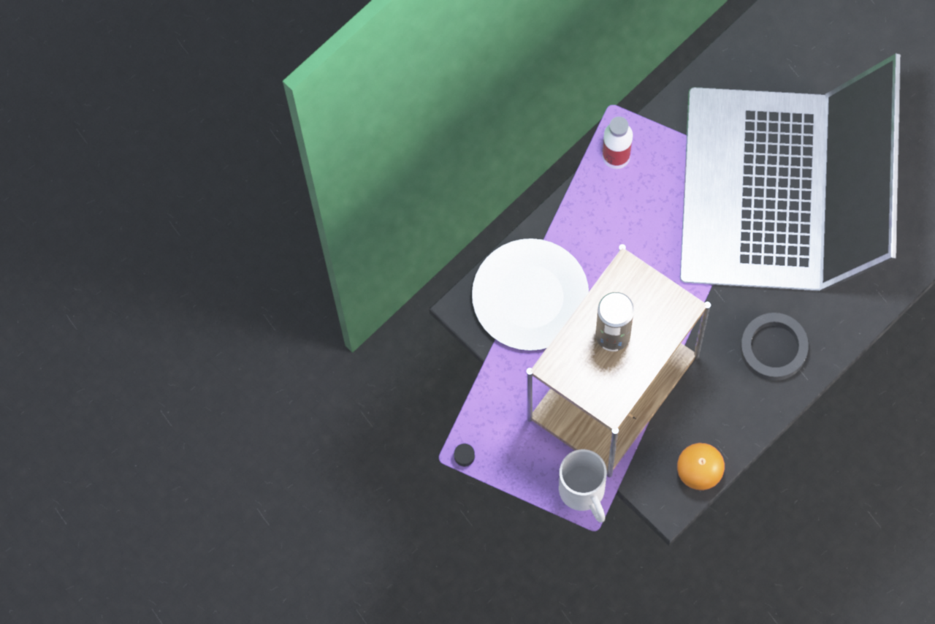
**Question:** What's the depth to the mug at (583, 481)? (in metres) A rough figure will do.
**Answer:** 4.1

**Question:** Give me the depth of the plate at (528, 292). (in metres) A rough figure will do.
**Answer:** 4.2

**Question:** What's the range from the camera to the bottle at (617, 143)? (in metres) A rough figure will do.
**Answer:** 4.2

**Question:** how far apart the mug at (583, 481) and the bottle at (617, 143)
(in metres) A rough figure will do.
**Answer:** 0.5

**Question:** Between pixel (635, 315) and pixel (451, 530), which is at greater depth?
**Answer:** pixel (451, 530)

**Question:** Find the distance between pixel (508, 322) and the camera. (in metres) A rough figure will do.
**Answer:** 4.2

**Question:** For this photo, is pixel (903, 522) or pixel (358, 79) closer to the camera?
**Answer:** pixel (358, 79)

